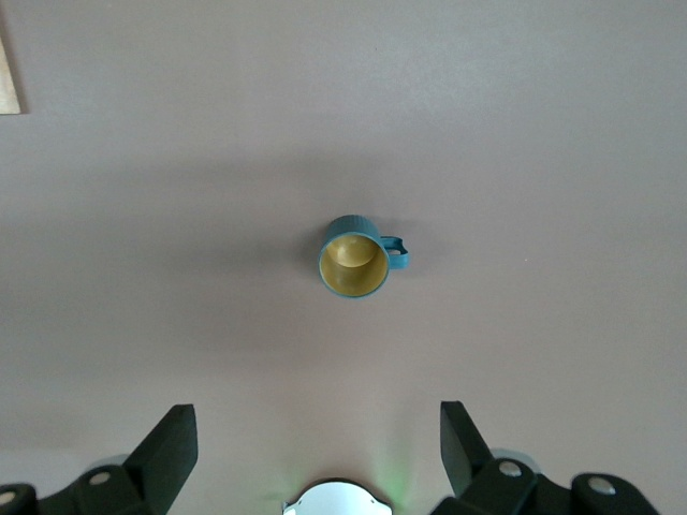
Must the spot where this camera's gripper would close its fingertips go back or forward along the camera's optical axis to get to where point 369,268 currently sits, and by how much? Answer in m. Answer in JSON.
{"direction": "forward", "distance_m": 0.379}

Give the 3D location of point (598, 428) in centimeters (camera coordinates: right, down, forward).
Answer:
(40.8, 27.4, 66.5)

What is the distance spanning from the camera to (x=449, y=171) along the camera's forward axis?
0.53 metres

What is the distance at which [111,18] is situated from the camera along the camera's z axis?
1.579 feet

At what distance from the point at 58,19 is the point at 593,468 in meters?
1.00

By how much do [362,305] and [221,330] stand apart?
0.698 feet

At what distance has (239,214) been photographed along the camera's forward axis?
0.56 m

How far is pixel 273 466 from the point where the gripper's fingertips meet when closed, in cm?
62.5

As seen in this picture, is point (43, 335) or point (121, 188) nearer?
point (121, 188)

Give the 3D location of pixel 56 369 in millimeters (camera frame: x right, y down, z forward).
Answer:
(-455, 173, 645)

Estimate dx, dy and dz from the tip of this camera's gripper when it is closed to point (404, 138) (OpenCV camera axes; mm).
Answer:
(83, -211, 357)

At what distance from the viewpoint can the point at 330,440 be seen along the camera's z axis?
683 millimetres

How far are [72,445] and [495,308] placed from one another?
28.67 inches

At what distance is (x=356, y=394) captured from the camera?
651mm

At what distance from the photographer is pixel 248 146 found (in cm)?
52.7

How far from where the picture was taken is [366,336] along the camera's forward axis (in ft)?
2.02

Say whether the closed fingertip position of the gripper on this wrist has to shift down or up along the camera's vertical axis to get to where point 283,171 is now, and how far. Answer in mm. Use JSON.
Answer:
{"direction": "up", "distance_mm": 174}

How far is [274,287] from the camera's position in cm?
59.2

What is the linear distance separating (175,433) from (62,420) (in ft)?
2.35

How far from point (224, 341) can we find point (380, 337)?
0.765 ft

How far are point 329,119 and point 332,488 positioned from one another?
58.9cm

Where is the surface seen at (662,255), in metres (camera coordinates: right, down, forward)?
(0.435, -0.005, 0.565)

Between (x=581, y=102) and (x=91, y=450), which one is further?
(x=91, y=450)

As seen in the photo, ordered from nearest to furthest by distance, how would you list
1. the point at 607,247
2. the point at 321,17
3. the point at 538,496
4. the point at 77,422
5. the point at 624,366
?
1. the point at 538,496
2. the point at 321,17
3. the point at 607,247
4. the point at 624,366
5. the point at 77,422

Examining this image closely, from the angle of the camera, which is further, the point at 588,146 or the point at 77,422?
the point at 77,422

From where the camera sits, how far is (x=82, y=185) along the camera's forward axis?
1.793 ft

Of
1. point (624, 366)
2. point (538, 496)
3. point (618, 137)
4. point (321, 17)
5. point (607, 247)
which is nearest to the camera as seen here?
point (538, 496)
